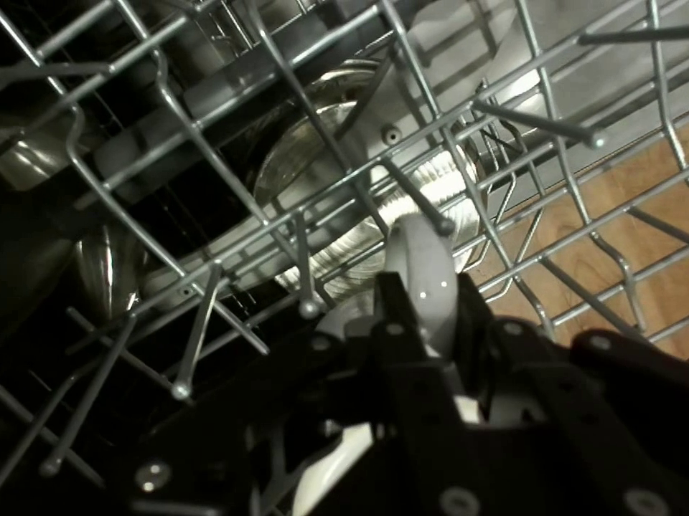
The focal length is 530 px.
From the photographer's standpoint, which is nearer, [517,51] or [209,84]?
[209,84]

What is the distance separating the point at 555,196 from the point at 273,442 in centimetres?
19.3

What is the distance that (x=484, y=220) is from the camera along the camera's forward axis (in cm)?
24.2

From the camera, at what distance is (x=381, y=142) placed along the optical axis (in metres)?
0.249

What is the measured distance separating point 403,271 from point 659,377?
76mm

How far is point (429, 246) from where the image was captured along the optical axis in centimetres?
16.5

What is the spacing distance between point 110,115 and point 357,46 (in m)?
0.493

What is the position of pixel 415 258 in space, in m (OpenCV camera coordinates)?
(0.022, 0.000, 0.162)

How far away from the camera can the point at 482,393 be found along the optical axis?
142mm

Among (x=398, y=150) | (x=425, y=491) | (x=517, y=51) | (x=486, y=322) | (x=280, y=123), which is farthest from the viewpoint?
(x=280, y=123)

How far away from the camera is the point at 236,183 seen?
0.199 meters

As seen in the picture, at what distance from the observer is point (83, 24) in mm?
201

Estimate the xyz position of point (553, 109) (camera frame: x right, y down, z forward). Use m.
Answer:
(0.085, -0.061, 0.217)

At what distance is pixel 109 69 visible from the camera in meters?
0.202

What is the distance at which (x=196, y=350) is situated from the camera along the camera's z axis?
0.502ft

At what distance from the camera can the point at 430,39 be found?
23.4 cm

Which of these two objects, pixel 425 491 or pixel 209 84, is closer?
pixel 425 491

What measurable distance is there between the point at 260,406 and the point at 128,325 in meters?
0.140

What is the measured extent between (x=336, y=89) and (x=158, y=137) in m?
0.263

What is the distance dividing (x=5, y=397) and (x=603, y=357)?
212 millimetres

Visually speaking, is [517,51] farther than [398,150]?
Yes

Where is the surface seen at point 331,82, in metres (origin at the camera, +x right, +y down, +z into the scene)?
(-0.010, -0.144, 0.432)

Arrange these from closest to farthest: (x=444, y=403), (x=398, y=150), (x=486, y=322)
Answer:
(x=444, y=403), (x=486, y=322), (x=398, y=150)
